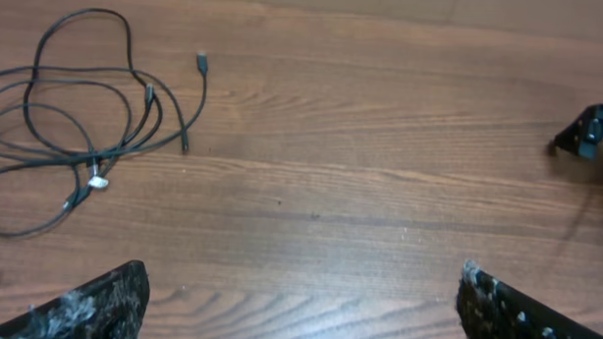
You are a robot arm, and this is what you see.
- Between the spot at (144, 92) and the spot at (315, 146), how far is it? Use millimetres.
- They're about 255 mm apart.
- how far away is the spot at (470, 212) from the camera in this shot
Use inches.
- It's roughly 15.4 in from the lens.
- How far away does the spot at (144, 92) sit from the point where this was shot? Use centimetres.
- Depth: 45.3 cm.
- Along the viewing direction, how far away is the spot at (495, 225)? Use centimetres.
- 38.4 cm, roughly.
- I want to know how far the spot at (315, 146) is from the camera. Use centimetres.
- 42.6 cm from the camera.
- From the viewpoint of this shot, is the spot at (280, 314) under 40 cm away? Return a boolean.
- True
